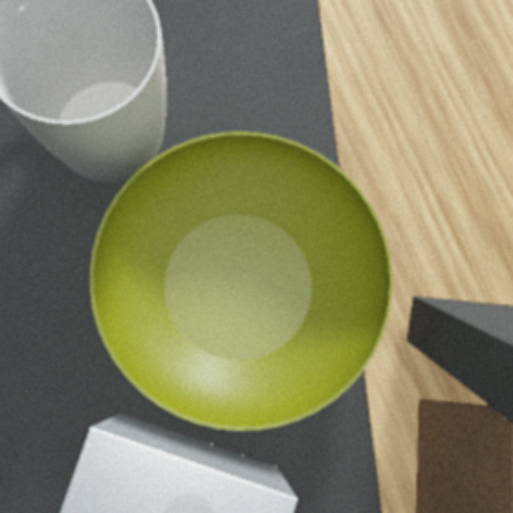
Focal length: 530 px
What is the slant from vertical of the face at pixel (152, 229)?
53 deg

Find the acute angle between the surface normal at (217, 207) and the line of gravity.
28 deg

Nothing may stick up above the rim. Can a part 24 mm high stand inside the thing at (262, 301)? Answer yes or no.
Yes

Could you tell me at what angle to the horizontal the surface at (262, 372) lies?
31 deg

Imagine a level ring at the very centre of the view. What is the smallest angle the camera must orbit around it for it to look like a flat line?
77 deg

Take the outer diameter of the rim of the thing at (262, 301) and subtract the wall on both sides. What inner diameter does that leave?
159 mm

